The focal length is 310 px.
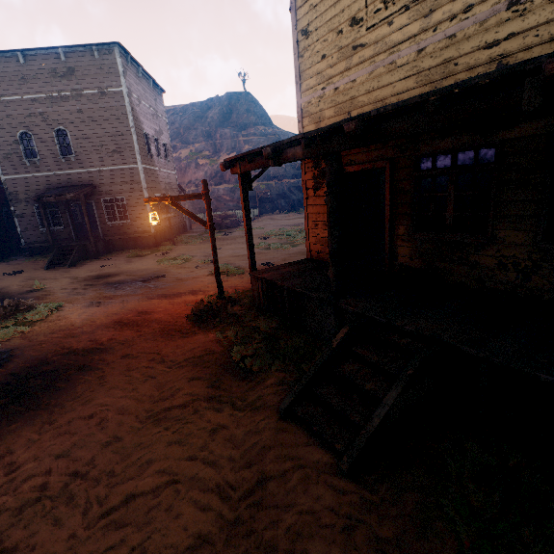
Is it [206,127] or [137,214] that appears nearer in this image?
[137,214]

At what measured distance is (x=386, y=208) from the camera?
624cm

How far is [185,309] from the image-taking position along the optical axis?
28.4 ft

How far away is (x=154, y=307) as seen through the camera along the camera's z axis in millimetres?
9054

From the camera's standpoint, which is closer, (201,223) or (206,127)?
(201,223)

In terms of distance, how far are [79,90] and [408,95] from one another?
1902 centimetres

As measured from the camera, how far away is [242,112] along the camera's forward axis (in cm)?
5665

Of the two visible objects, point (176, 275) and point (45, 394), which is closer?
point (45, 394)

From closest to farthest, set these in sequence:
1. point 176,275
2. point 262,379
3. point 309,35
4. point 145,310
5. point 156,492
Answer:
point 156,492 < point 262,379 < point 309,35 < point 145,310 < point 176,275

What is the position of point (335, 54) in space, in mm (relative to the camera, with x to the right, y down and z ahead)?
(1254, -4746, 6626)

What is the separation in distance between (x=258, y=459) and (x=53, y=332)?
7023 mm

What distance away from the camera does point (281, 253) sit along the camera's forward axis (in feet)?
48.6

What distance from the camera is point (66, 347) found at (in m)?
6.97

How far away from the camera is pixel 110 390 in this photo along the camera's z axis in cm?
518

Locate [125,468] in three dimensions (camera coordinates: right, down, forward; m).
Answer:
(-1.78, 2.25, 3.61)

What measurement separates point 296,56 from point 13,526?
377 inches

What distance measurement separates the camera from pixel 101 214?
62.2 feet

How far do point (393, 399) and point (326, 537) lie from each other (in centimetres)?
146

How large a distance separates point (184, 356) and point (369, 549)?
4433 mm

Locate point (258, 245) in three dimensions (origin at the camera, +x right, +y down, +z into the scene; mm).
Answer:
(-1020, -1766, 17198)

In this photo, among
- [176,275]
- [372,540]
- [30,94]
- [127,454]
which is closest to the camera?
[372,540]

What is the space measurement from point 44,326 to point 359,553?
913 centimetres

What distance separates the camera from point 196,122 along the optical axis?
5673 cm
